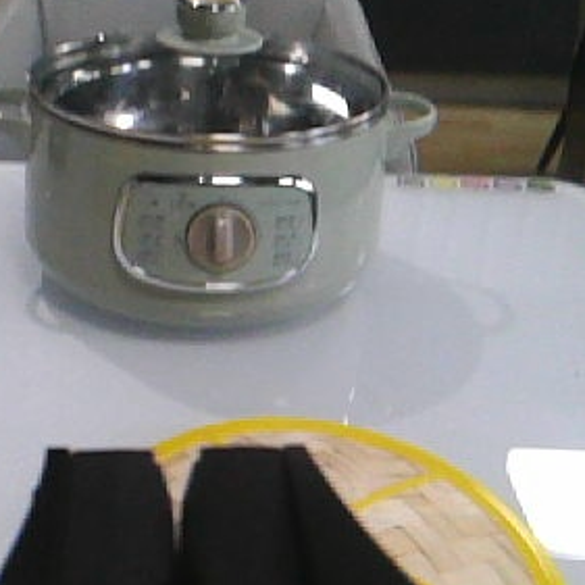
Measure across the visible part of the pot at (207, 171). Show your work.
Physical span: about 19.3 cm
Edges: (150, 321), (225, 33)
Span in pixels = sqrt((225 - 150)^2 + (321 - 33)^2) = 298 px
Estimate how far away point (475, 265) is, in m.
0.77
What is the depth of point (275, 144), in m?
0.59
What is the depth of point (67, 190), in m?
0.63
